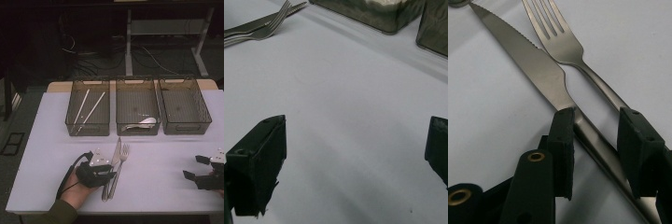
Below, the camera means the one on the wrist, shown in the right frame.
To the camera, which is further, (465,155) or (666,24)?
(666,24)

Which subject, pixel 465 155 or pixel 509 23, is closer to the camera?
pixel 465 155

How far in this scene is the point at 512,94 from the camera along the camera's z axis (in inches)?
5.05

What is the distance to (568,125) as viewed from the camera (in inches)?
3.23

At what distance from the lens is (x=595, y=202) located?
0.322 ft

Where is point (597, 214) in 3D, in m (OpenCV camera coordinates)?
(0.018, 0.050, 0.096)

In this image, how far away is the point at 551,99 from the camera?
0.122 m

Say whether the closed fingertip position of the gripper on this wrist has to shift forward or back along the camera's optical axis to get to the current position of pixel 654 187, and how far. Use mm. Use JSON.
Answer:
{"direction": "back", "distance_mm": 40}

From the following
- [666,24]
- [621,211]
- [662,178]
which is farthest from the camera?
[666,24]

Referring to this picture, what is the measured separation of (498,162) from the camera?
0.110 metres

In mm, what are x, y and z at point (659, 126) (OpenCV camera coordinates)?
(58, 8, 113)

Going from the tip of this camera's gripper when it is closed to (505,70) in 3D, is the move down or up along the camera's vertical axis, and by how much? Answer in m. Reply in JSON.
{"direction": "up", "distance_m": 0.034}

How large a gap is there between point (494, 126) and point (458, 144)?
0.068 ft

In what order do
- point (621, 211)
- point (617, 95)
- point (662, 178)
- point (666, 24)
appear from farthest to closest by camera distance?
point (666, 24)
point (617, 95)
point (621, 211)
point (662, 178)

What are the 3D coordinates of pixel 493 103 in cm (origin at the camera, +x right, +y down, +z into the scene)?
(-4.0, -0.5, 12.7)

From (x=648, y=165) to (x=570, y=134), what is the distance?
0.030 metres

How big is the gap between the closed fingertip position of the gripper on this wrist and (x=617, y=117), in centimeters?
1.5

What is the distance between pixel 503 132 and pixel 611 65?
3.19 inches

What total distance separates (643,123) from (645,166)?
1.8 cm

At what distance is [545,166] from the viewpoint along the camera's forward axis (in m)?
0.064

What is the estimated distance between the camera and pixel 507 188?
0.066m

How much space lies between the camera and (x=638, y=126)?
0.077 m

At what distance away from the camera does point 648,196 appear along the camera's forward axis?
0.238 ft

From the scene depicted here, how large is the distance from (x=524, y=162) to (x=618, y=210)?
0.059 metres

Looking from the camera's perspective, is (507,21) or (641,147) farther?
(507,21)

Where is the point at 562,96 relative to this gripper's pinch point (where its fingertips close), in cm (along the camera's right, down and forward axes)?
(-1.9, -1.6, 1.2)

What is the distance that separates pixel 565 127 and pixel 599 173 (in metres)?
0.039
